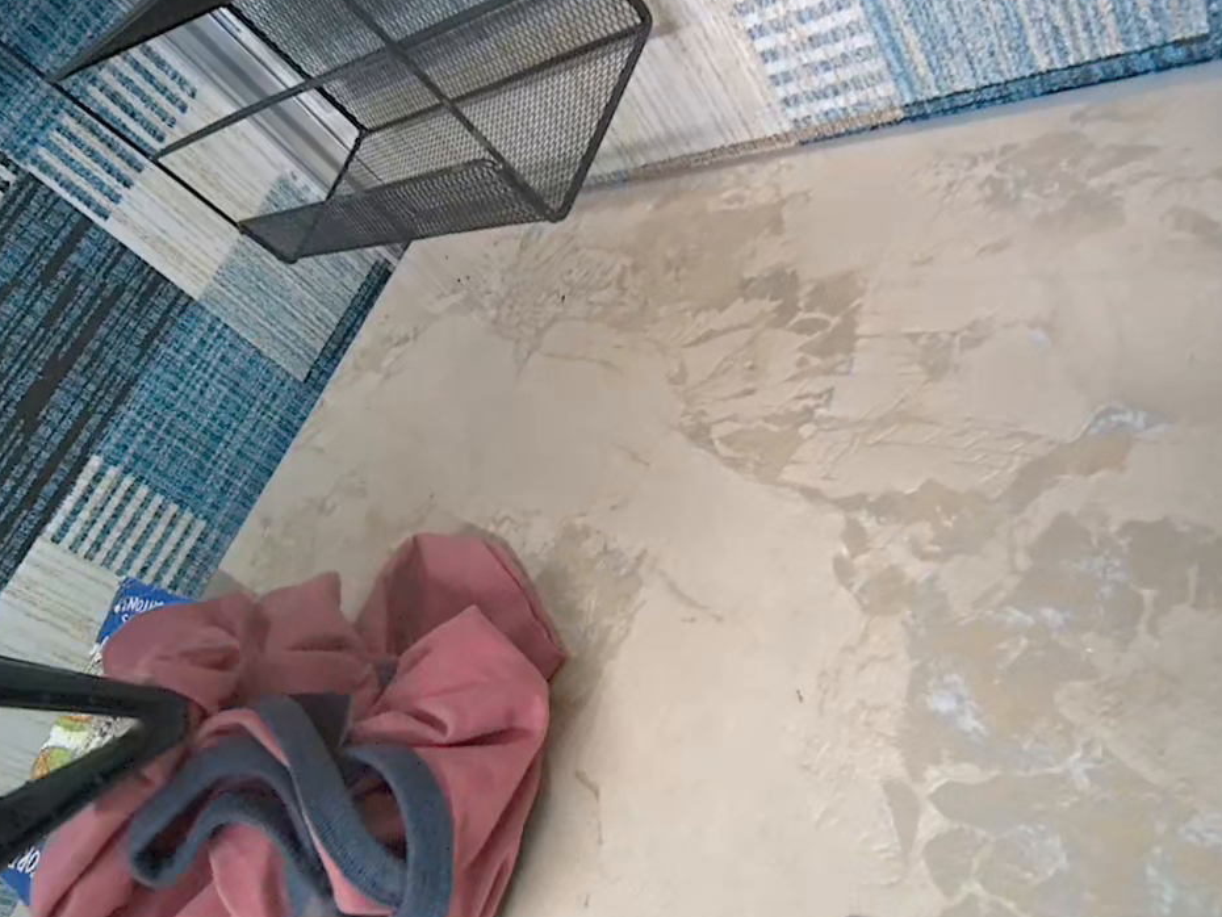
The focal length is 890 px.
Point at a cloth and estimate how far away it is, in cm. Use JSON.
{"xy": [347, 794], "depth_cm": 31.7}
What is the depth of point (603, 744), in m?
0.356
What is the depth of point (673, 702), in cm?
34.4
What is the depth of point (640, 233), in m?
0.532
